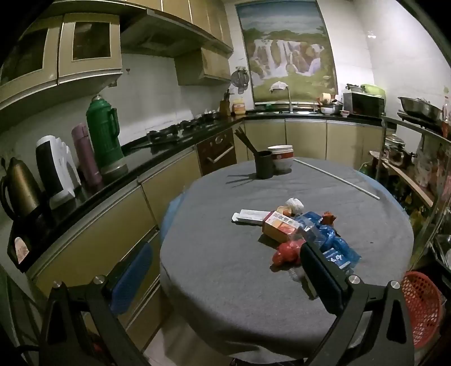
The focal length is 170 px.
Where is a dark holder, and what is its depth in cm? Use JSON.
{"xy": [263, 160], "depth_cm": 69.0}
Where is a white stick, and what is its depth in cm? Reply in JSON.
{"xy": [368, 192], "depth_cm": 49.2}
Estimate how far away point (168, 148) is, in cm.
76.7
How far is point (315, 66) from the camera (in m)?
1.52
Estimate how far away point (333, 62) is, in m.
1.39
